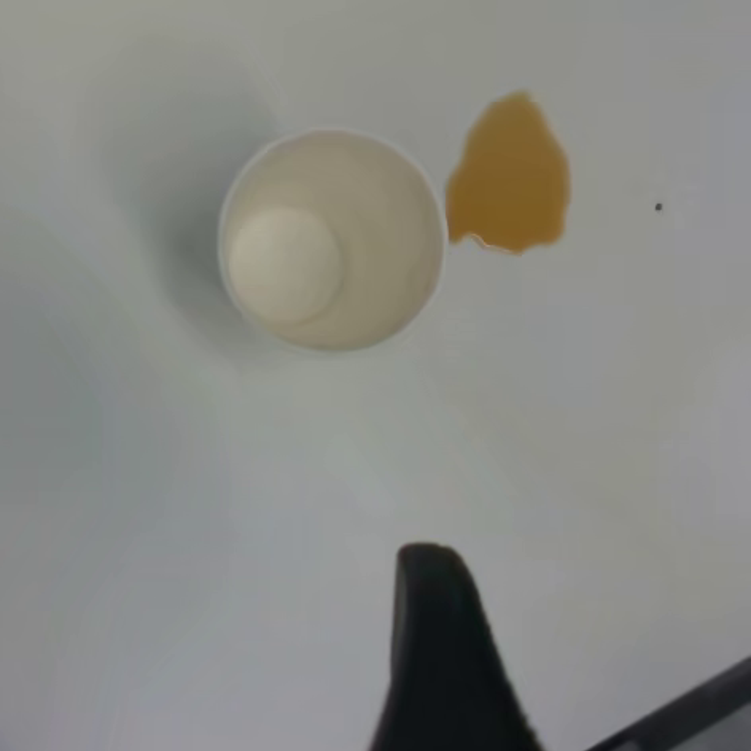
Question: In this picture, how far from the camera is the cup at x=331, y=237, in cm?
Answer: 49.1 cm.

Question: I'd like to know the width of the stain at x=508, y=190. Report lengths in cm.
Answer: 5.8 cm.

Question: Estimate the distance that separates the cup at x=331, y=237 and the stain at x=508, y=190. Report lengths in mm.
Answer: 100 mm.

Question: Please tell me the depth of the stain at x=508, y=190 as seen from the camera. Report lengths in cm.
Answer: 51.3 cm.

